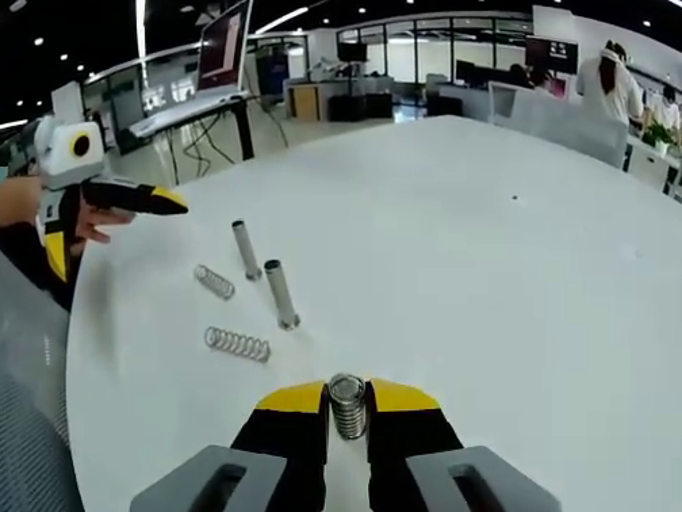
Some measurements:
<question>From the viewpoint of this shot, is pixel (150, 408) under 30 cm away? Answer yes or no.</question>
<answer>Yes</answer>
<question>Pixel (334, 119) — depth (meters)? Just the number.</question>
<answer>4.747</answer>
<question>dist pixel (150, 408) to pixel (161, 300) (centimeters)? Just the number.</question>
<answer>12.1</answer>
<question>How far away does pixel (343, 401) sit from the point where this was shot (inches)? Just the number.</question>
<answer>4.4</answer>
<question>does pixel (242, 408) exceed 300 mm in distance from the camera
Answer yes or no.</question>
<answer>No</answer>
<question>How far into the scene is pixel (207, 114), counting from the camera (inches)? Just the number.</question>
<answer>20.4</answer>
